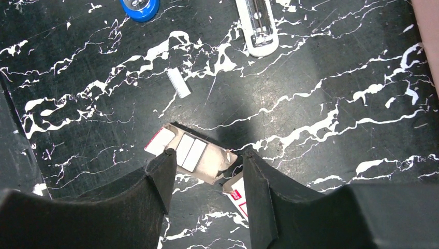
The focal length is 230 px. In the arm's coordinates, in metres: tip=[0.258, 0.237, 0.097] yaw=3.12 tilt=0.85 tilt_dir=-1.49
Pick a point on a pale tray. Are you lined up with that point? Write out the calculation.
Pale tray: pixel (215, 156)
Spot straight below the gripper: (220, 141)
Gap right in the picture: about -0.005 m
Gap up in the picture: about -0.016 m
Picture right, in the arm's axes = (cos(yaw), sin(yaw)) = (cos(3.12), sin(3.12)) = (-1.000, 0.022)
Picture up, in the arm's axes = (-sin(yaw), cos(yaw)) = (-0.022, -1.000)
Move = gap right * picture right + gap up * picture up = -0.005 * (-1.000, 0.022) + (-0.016) * (-0.022, -1.000) = (0.005, 0.016) m
New position = tip + move = (0.258, 0.237) + (0.005, 0.016) = (0.263, 0.253) m
Length of the move = sqrt(0.005^2 + 0.016^2) = 0.017 m
Lined up (within 0.02 m)? 0.017 < 0.02, so yes
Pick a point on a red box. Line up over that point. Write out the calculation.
Red box: pixel (237, 193)
Spot straight below the gripper: (220, 141)
Gap right in the picture: about 0.019 m
Gap up in the picture: about -0.047 m
Picture right, in the arm's axes = (cos(yaw), sin(yaw)) = (cos(3.12), sin(3.12)) = (-1.000, 0.022)
Picture up, in the arm's axes = (-sin(yaw), cos(yaw)) = (-0.022, -1.000)
Move = gap right * picture right + gap up * picture up = 0.019 * (-1.000, 0.022) + (-0.047) * (-0.022, -1.000) = (-0.018, 0.047) m
New position = tip + move = (0.258, 0.237) + (-0.018, 0.047) = (0.240, 0.284) m
Length of the move = sqrt((-0.018)^2 + 0.047^2) = 0.050 m
Lined up to begin with (within 0.02 m)? 0.050 >= 0.02, so no
